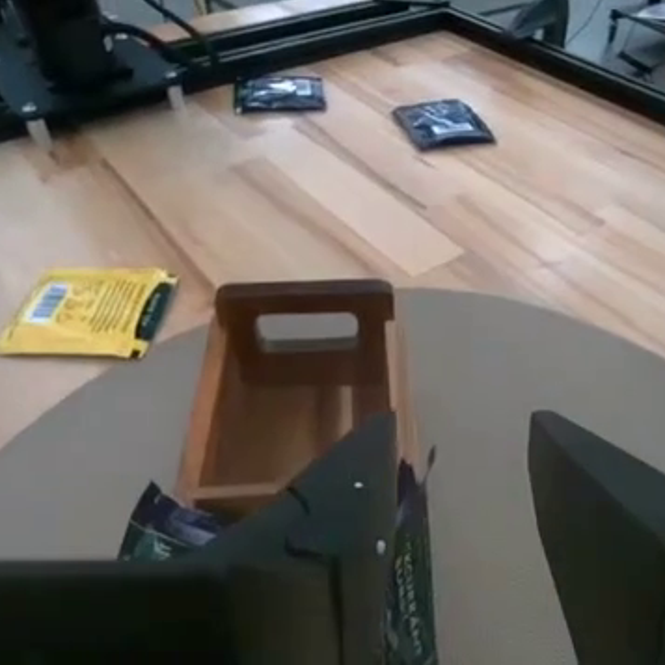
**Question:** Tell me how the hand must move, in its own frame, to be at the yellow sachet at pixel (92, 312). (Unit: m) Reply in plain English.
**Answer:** The TCP reaches the yellow sachet at pixel (92, 312) after a tool-frame translation of 0.176 meters left, 0.043 meters down and 0.198 meters forward.

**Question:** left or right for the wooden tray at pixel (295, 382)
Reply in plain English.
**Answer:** To center on the wooden tray, the arm must translate left.

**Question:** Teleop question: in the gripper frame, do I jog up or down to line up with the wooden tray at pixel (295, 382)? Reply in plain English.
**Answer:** In the tool frame, the vertical direction toward the wooden tray at pixel (295, 382) is down.

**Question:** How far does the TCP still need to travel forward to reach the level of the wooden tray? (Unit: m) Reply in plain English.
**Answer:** For the fingertips to be even with the wooden tray, the arm must advance 0.145 meters.

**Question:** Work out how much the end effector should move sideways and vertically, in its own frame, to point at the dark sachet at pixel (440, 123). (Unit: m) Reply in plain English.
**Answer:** To center the dark sachet at pixel (440, 123) on the tool axis, the gripper moves 0.011 meters right and 0.043 meters up.

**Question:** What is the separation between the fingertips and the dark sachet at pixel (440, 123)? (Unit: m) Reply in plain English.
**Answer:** The distance from the fingertips to the dark sachet at pixel (440, 123) is 0.409 meters.

